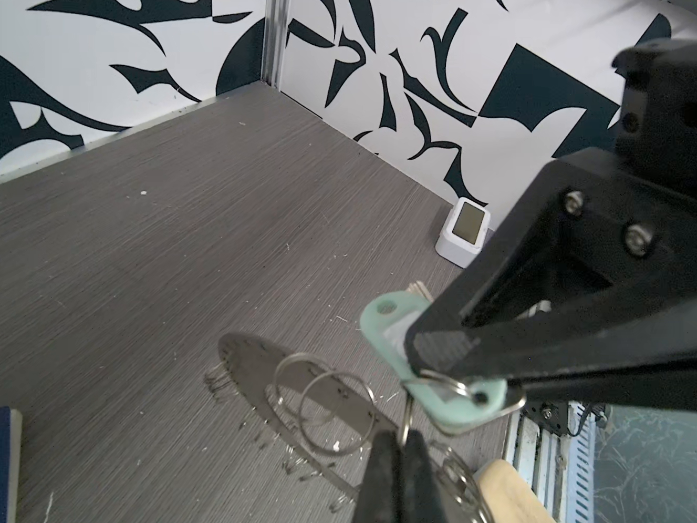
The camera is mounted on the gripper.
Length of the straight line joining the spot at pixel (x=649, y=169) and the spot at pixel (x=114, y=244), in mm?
545 millimeters
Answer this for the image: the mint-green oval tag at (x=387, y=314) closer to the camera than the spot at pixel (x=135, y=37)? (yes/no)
Yes
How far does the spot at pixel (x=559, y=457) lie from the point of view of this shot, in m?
0.446 meters
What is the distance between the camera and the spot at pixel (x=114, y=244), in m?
0.486 meters
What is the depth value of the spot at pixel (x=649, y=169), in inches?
3.5 inches
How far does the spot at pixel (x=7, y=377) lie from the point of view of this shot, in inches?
14.8 inches
